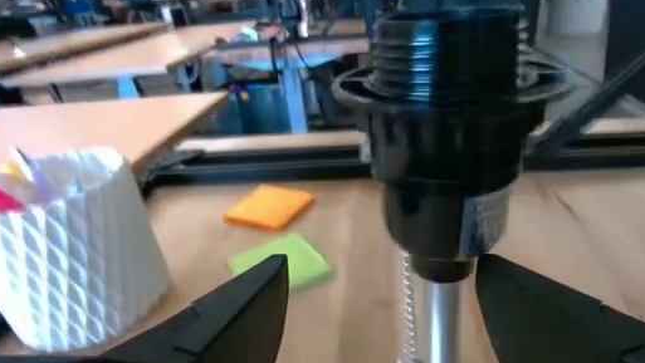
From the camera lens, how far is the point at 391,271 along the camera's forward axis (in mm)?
350

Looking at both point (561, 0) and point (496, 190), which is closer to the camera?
point (496, 190)

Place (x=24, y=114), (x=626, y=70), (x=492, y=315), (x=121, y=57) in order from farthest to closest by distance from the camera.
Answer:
(x=121, y=57), (x=24, y=114), (x=626, y=70), (x=492, y=315)

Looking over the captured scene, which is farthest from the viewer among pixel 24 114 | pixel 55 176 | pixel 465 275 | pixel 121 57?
pixel 121 57

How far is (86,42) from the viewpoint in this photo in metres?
2.441

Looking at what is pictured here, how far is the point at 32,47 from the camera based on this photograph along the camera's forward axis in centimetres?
237.7

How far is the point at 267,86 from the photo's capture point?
2113 millimetres

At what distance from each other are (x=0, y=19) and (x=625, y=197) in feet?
13.337

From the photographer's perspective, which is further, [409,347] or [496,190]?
[409,347]

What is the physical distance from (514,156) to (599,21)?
14.462 feet

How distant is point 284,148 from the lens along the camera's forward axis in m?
0.602

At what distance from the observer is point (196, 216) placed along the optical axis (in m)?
0.478

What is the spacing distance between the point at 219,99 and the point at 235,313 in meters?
1.029

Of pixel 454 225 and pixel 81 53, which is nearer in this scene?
pixel 454 225

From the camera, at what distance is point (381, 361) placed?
0.268m

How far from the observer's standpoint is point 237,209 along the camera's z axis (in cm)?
47.1

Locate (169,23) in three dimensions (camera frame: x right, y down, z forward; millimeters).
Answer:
(-1118, -1159, 3121)

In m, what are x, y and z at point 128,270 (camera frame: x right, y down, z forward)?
(-0.146, 0.068, 0.315)

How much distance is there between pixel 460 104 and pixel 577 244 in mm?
337

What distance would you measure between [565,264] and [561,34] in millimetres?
4243

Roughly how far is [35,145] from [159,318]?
0.743 meters

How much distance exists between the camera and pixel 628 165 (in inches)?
18.10

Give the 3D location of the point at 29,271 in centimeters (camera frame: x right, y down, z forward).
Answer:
(-19.2, 6.0, 27.6)
